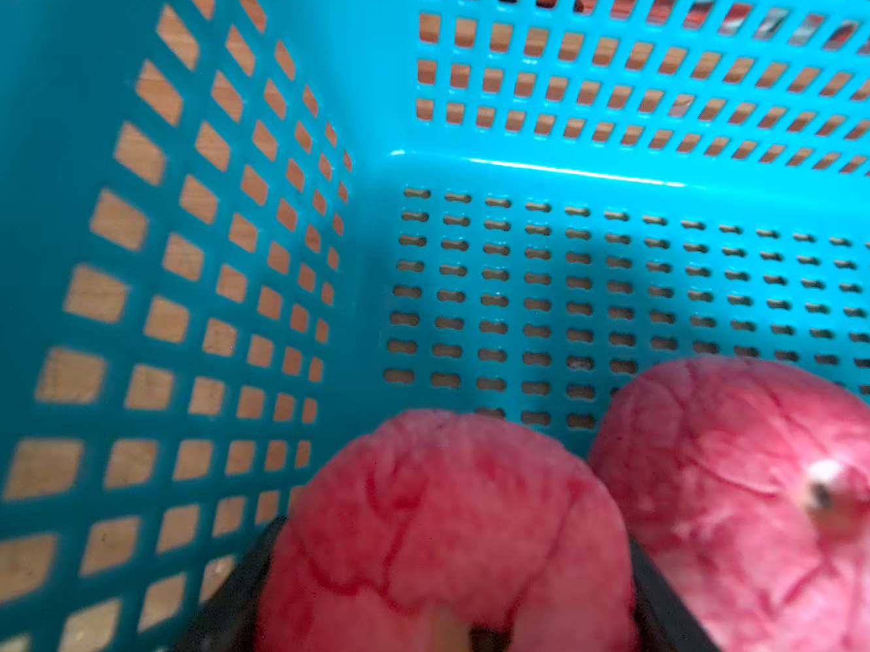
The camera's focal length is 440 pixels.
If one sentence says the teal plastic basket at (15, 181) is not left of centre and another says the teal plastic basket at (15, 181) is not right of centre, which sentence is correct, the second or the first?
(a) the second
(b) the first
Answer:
(a) the second
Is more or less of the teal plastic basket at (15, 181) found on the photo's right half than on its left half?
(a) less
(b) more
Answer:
(a) less
